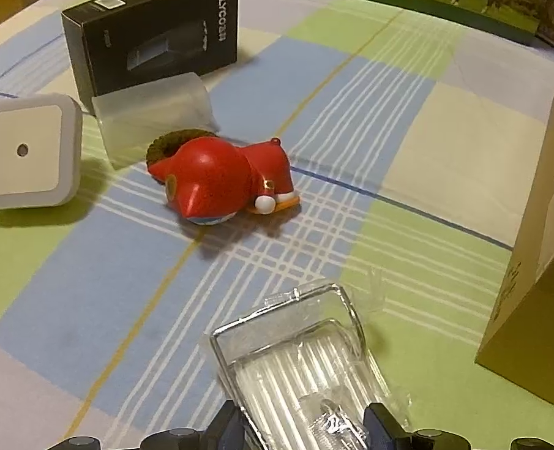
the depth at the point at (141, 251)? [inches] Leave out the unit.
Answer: 9.2
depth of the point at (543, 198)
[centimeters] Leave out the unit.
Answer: 21.1
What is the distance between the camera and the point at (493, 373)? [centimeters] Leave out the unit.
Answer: 19.1
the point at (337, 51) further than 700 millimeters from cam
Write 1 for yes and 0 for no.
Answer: 0
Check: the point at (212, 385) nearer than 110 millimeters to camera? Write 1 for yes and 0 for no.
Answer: 0
